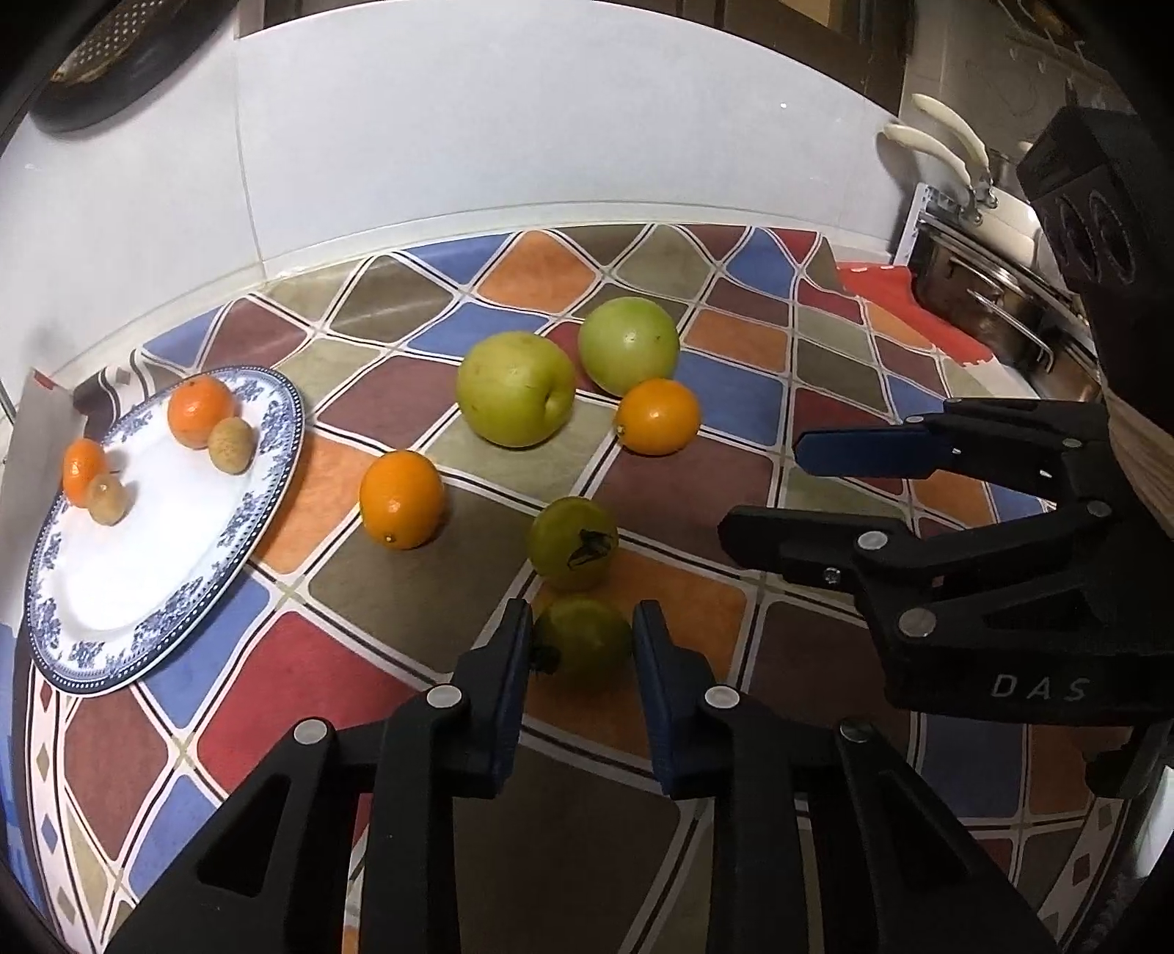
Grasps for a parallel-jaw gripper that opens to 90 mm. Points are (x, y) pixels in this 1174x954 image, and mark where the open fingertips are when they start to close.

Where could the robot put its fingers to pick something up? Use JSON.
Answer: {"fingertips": [[341, 542], [475, 491]]}

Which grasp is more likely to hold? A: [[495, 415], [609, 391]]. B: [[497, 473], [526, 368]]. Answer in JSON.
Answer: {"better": "B", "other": "finger_hits_object"}

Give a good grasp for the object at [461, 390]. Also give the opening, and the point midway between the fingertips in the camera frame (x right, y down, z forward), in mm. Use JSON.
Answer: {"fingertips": [[442, 413], [593, 418]], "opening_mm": 64, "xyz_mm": [-27, -35, 185]}

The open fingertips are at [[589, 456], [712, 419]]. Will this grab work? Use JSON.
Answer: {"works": true}

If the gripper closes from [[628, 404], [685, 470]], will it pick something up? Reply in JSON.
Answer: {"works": true}

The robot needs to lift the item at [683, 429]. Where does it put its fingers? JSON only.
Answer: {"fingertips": [[616, 394], [701, 485]]}

